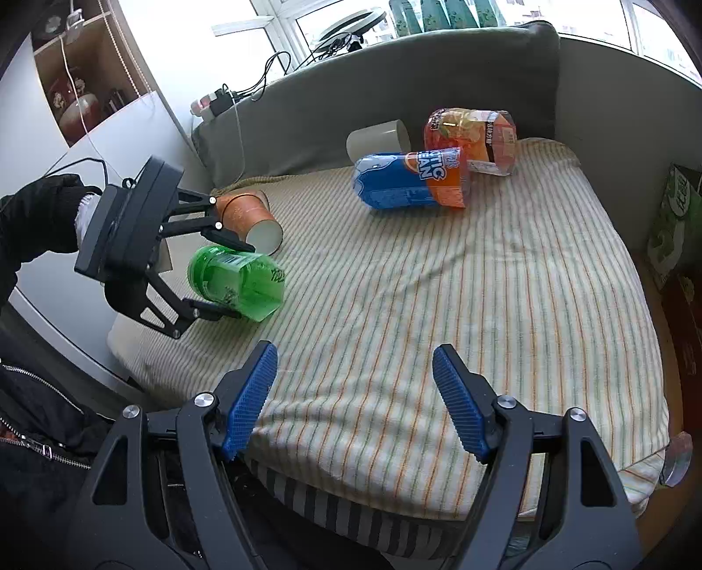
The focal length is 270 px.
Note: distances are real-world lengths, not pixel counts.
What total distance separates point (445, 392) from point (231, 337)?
225 millimetres

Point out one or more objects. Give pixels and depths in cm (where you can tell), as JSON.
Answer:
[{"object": "blue-and-orange cup", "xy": [413, 180], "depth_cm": 25.1}, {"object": "grey backrest", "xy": [395, 92], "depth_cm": 36.1}, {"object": "white cup", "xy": [377, 140], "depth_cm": 39.1}, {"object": "orange clear cup", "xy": [474, 138]}, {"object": "green cup", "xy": [237, 283], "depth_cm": 21.2}]

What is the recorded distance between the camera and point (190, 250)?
45.4 centimetres

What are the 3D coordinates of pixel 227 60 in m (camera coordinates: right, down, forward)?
(-0.430, -0.751, 0.631)

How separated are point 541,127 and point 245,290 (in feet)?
1.569

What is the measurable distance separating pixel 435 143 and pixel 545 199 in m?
0.139

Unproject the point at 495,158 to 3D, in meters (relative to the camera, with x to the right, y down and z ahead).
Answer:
(0.148, -0.124, 0.233)

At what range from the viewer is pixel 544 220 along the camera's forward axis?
0.207m

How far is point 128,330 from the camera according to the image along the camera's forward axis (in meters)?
0.358

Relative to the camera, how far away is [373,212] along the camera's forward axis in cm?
31.6

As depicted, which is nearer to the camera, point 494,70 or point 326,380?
point 326,380

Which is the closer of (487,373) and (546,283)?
(487,373)

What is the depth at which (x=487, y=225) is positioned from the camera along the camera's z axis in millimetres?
232

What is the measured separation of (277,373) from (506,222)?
24.6cm

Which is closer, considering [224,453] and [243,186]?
[224,453]

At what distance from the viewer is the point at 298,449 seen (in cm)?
15.7

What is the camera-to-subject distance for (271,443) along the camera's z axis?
6.56 inches

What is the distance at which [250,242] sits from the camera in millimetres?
305
